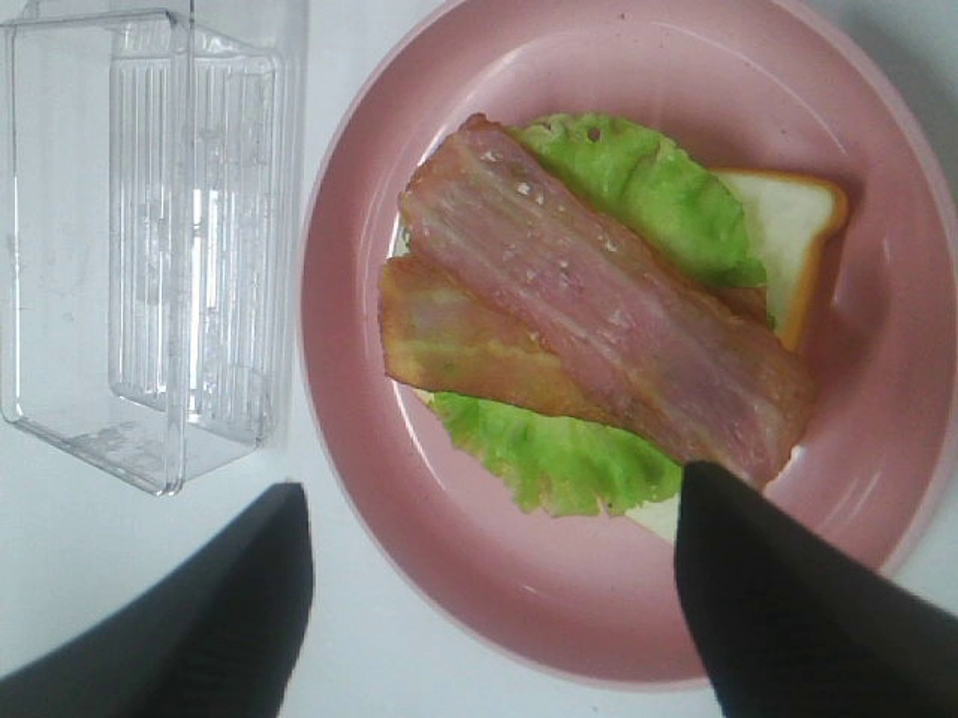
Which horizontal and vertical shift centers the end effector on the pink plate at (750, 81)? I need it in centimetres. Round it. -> right 7, up 6
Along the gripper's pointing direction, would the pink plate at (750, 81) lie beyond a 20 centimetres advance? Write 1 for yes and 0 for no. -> 0
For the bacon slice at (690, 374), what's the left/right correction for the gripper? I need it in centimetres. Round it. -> right 5
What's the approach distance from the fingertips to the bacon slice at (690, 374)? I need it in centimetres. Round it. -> 7
